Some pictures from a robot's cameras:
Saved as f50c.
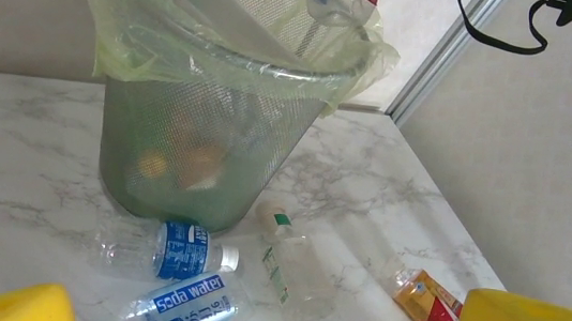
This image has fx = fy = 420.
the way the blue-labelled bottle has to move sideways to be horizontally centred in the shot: right.
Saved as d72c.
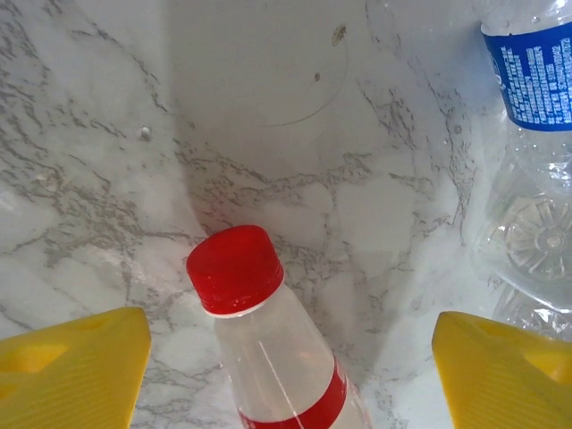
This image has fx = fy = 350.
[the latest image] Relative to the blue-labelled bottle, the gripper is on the left.
